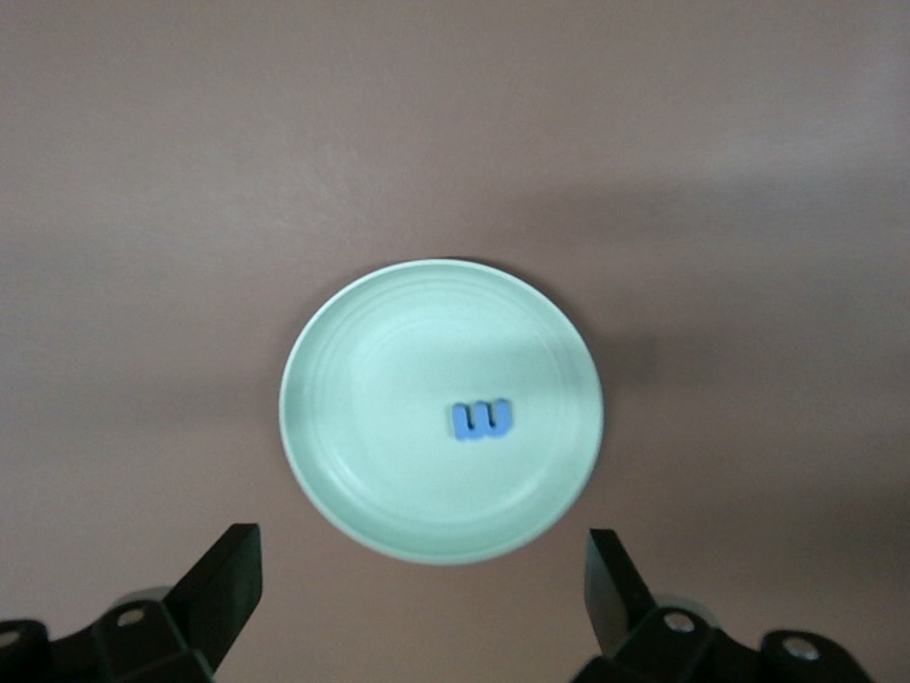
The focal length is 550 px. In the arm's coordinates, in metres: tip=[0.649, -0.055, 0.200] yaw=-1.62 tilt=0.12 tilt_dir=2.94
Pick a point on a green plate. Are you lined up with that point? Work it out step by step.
Green plate: at (441, 411)
Going straight down, the gripper lands at: (448, 381)
Offset right in the image ~ -0.005 m
Offset up in the image ~ -0.020 m
Image right, in the arm's axes = (cos(yaw), sin(yaw)) = (cos(-1.62), sin(-1.62)) = (-0.049, -0.999)
Image up, in the arm's axes = (-sin(yaw), cos(yaw)) = (0.999, -0.049)
Move = offset right * image right + offset up * image up = -0.005 * (-0.049, -0.999) + (-0.020) * (0.999, -0.049) = (-0.020, 0.006) m
New position = tip + move = (0.649, -0.055) + (-0.020, 0.006) = (0.629, -0.049) m
Distance to move = sqrt((-0.020)**2 + 0.006**2) = 0.021 m
Lined up (within 0.02 m)? 0.021 >= 0.02, so no
